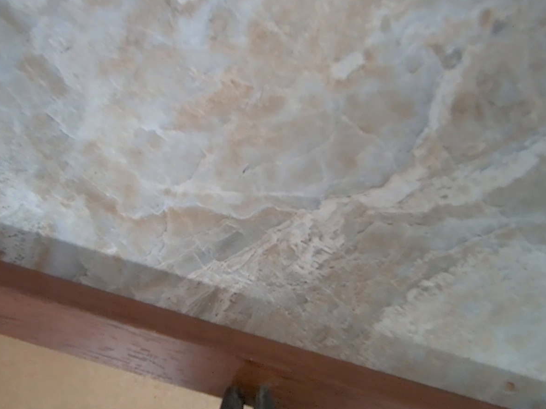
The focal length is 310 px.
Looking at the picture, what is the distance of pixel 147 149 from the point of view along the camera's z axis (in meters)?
0.098

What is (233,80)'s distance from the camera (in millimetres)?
98

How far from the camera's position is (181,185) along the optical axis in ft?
0.327

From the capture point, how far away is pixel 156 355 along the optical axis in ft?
0.302

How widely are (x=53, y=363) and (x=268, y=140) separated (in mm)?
102

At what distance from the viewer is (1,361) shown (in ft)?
0.325

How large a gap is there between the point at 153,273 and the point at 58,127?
0.174 feet

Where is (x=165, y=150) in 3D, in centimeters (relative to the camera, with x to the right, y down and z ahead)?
(-3.5, -1.6, 9.8)

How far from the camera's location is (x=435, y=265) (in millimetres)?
107

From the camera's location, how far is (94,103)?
0.096 m

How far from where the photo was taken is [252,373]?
0.303ft

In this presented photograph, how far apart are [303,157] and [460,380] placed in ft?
0.302

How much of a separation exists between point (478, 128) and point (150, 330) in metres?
0.118

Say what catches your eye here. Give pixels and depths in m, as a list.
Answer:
- table [257,99]: 0.099 m

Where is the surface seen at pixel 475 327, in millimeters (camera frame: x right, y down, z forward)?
(69, 40, 109)
